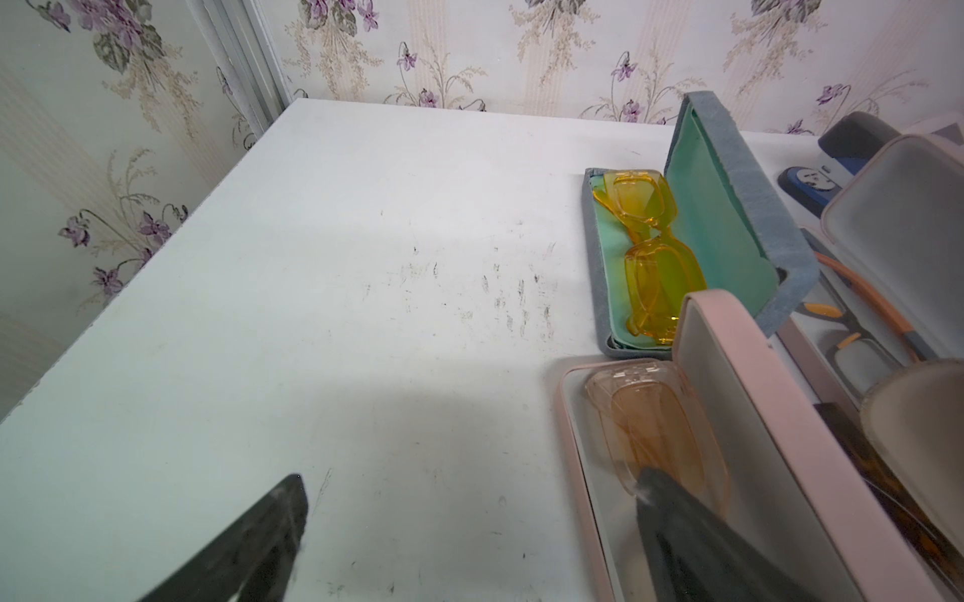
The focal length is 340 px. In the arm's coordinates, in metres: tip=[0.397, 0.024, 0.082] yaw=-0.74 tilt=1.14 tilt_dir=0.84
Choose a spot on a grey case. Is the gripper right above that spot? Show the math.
Grey case: pixel (731, 209)
Where the gripper would land: (481, 526)
Offset right in the image ≈ 0.132 m
Offset up in the image ≈ 0.121 m
Image right, in the arm's axes = (cos(yaw), sin(yaw)) = (cos(-0.74), sin(-0.74)) = (0.738, -0.674)
Image up, in the arm's axes = (-sin(yaw), cos(yaw)) = (0.674, 0.738)
Move = offset right × image right + offset up × image up = 0.132 × (0.738, -0.674) + 0.121 × (0.674, 0.738) = (0.179, 0.000) m
Target = tip + move = (0.397, 0.024) + (0.179, 0.000) = (0.576, 0.024) m
Length of the move = √(0.179² + 0.000²) = 0.179 m
Lined up (within 0.02 m)? 0.179 ≥ 0.02, so no
